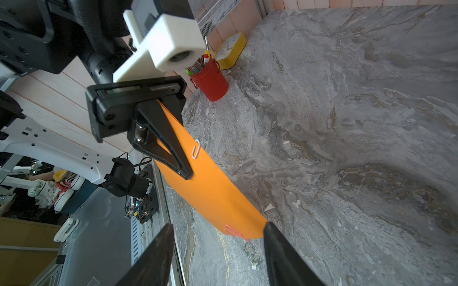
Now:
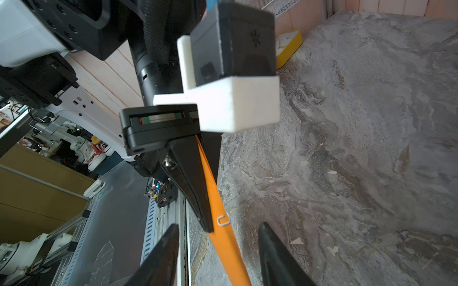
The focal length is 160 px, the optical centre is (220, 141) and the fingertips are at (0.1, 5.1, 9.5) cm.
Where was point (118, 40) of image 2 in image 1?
[68, 55]
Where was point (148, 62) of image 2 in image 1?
[99, 60]
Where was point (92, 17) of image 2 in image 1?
[38, 36]
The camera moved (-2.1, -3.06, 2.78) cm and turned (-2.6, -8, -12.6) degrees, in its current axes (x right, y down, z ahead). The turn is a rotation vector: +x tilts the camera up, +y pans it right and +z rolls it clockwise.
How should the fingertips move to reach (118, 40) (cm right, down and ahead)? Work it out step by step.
Match in image 1: (68, 55)
Lens distortion: small
Corrected for the turn = (68, 55) rotated by (2.6, 8, 12.6) degrees = (123, 28)
Parallax in y = 28 − 40 = -12 px
Pixels from centre = 28 − 141 = -113 px
Depth = (focal length × move down − pixels from centre × move ahead) / parallax = (160 × (-3.06) − (-113) × 2.78) / (-12) = (-489.6 − (-314.14)) / (-12) = -175.46 / (-12) = 14.6 cm
Right of the camera ≈ -9.2 cm
Down from the camera ≈ -8.5 cm
Offset = (right, down, depth) − fingertips = (-9.2, -8.5, 14.6) − (0.1, 5.1, 9.5) = (-9.3, -13.6, 5.1) cm
Would the fingertips close on that exact spot? no
